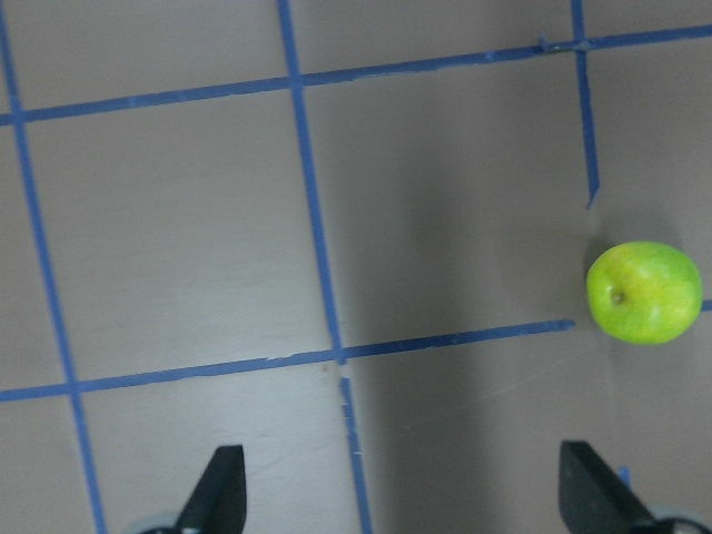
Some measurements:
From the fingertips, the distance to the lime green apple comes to 32.4 cm.
